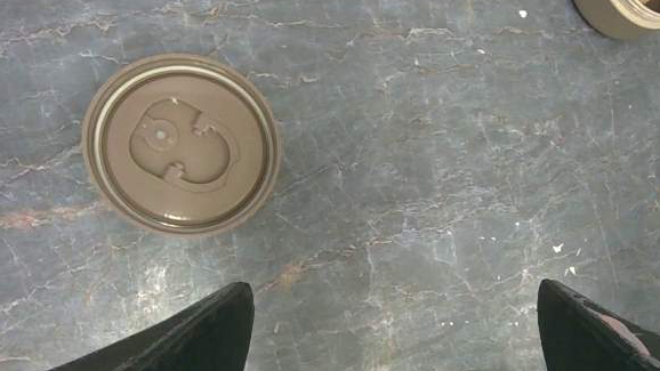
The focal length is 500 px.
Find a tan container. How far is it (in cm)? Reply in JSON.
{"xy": [614, 11], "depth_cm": 40.8}
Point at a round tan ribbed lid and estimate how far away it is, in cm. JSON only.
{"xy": [180, 142], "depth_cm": 32.1}
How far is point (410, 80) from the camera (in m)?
0.383
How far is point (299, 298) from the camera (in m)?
0.353
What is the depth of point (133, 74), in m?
0.307
